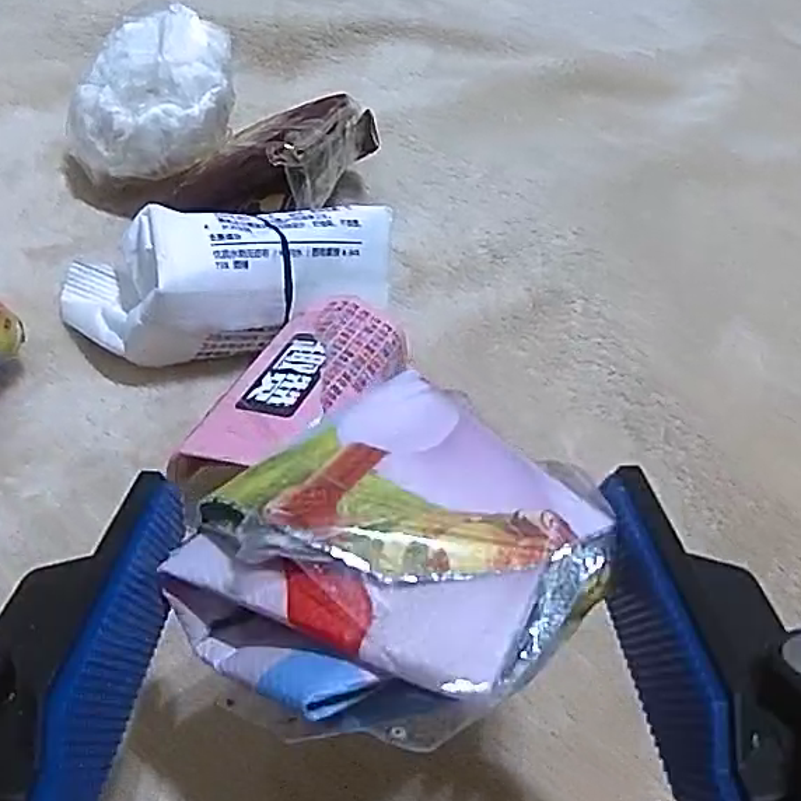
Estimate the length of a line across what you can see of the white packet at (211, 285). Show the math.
Actual size ≈ 8.8 cm
Endpoints: (63, 285), (388, 287)
Size in the image = √((388 - 63)² + (287 - 285)²) = 325 px
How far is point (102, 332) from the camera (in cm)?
20.7
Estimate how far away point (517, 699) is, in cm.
16.0
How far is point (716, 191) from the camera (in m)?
0.31
